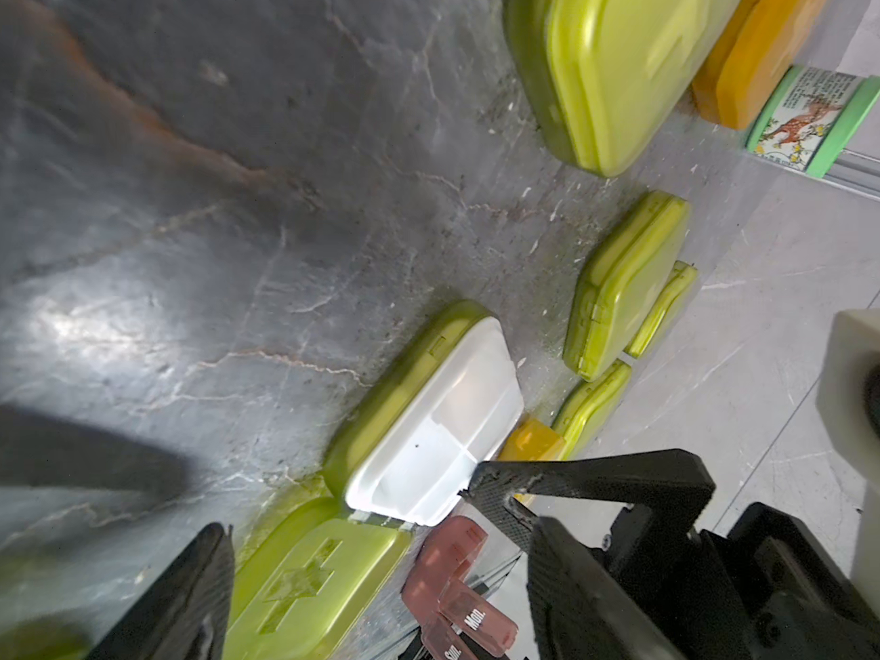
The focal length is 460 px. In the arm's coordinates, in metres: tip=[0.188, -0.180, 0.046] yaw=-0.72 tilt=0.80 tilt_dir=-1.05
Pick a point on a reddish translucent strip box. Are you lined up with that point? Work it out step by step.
Reddish translucent strip box: pixel (463, 610)
Going straight down, the gripper lands at: (287, 445)
Offset right in the picture ≈ 0.064 m
Offset up in the picture ≈ -0.184 m
Picture right, in the arm's axes = (cos(yaw), sin(yaw)) = (cos(-0.72), sin(-0.72)) = (0.752, -0.659)
Picture up, in the arm's axes = (-sin(yaw), cos(yaw)) = (0.659, 0.752)
Move = offset right × picture right + offset up × picture up = 0.064 × (0.752, -0.659) + (-0.184) × (0.659, 0.752) = (-0.073, -0.181) m
Goal = tip + move = (0.188, -0.180) + (-0.073, -0.181) = (0.115, -0.361) m
Distance to move = √((-0.073)² + (-0.181)²) = 0.195 m
Lined up (within 0.02 m)? 0.195 ≥ 0.02, so no
